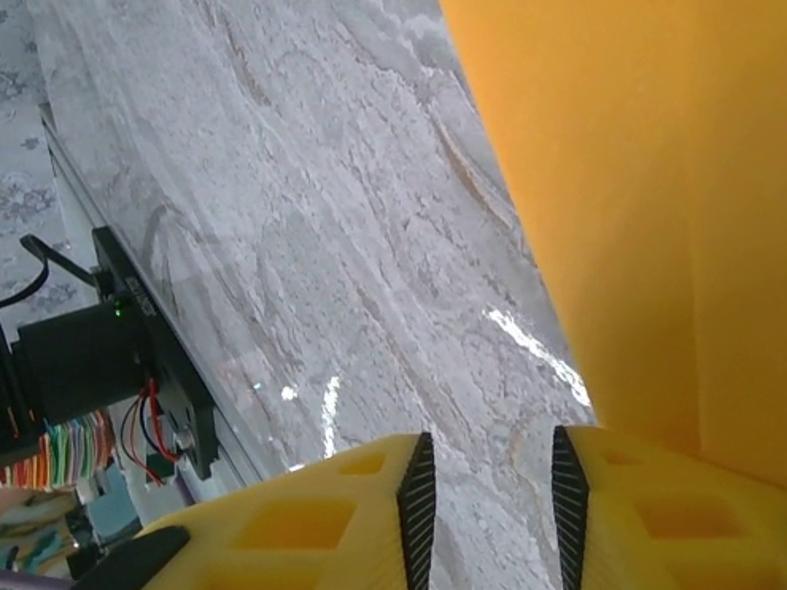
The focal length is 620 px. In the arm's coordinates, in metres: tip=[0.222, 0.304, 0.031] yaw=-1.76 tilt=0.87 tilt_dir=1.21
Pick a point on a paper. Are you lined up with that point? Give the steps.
Paper: at (740, 128)
Spot straight below the gripper: (579, 408)
Gap right in the image ~ 0.024 m
Gap up in the image ~ 0.050 m
Image right, in the arm's axes = (cos(yaw), sin(yaw)) = (cos(-1.76), sin(-1.76)) = (-0.188, -0.982)
Image up, in the arm's axes = (-sin(yaw), cos(yaw)) = (0.982, -0.188)
Move = gap right * image right + gap up * image up = 0.024 * (-0.188, -0.982) + 0.050 * (0.982, -0.188) = (0.045, -0.033) m
Target = tip + move = (0.222, 0.304) + (0.045, -0.033) = (0.267, 0.271) m
Length of the move = sqrt(0.045**2 + (-0.033)**2) = 0.056 m
Lined up (within 0.02 m)? 0.056 >= 0.02, so no
